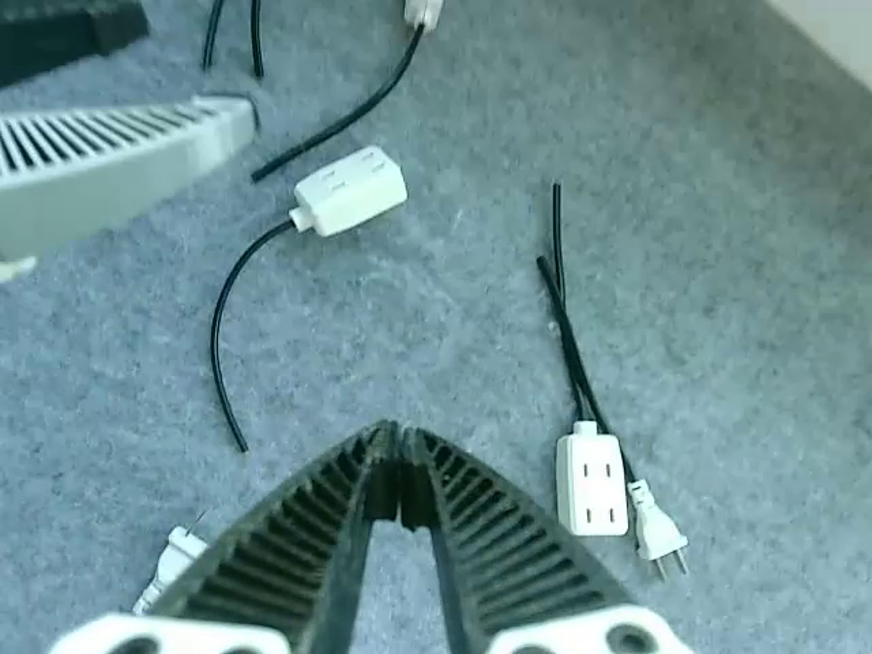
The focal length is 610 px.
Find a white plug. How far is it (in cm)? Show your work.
Location: (361, 184)
Edges: (293, 219), (400, 167)
Apparent span = sqrt((400 - 293)**2 + (219 - 167)**2) = 119 px
Physical span ~ 5.7 cm
Distance = focal length * physical span / apparent span = 610 * 5.7 / 119 = 29.2 cm
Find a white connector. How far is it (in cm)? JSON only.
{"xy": [183, 551], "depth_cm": 27.0}
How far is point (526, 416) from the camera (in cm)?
31.6
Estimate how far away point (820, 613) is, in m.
0.334
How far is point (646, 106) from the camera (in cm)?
36.8
